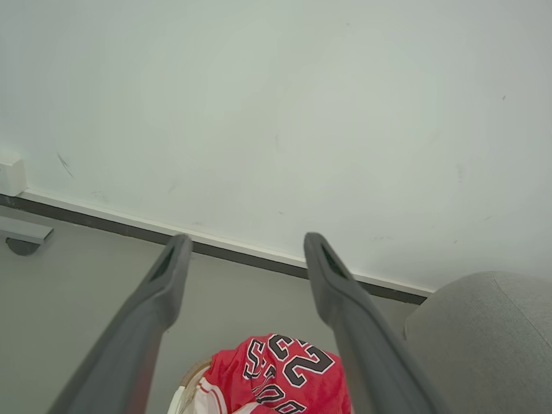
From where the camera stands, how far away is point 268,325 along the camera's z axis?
67.4 centimetres

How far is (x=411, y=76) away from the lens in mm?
580

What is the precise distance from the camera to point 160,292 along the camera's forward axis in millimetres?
75

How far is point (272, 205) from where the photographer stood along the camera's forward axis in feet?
2.351

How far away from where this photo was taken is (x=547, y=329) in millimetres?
455

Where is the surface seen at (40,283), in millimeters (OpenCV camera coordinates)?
(-511, 167, 537)

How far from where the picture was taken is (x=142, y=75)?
53.9 centimetres

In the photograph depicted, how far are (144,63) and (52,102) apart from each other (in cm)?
22.9

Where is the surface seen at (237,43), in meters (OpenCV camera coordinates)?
(-0.073, -0.305, 0.527)

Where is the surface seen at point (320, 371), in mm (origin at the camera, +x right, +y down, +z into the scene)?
(70, 260, 439)

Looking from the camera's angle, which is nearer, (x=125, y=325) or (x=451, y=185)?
(x=125, y=325)

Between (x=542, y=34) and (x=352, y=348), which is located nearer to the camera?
(x=352, y=348)

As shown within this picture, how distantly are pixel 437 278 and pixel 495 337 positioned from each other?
0.420 metres

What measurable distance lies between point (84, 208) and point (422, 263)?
3.119 ft

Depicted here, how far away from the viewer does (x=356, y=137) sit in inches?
25.12

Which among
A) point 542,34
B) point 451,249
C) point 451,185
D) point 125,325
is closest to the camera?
point 125,325

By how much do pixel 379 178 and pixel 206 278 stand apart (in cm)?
49.6

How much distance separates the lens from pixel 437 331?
582mm

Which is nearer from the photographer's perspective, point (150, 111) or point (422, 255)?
point (150, 111)

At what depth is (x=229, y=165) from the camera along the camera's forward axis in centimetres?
65.3

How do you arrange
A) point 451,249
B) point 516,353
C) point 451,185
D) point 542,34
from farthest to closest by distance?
point 451,249
point 451,185
point 542,34
point 516,353

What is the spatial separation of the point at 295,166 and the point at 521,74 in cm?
46.9

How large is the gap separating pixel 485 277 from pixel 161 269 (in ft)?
2.178
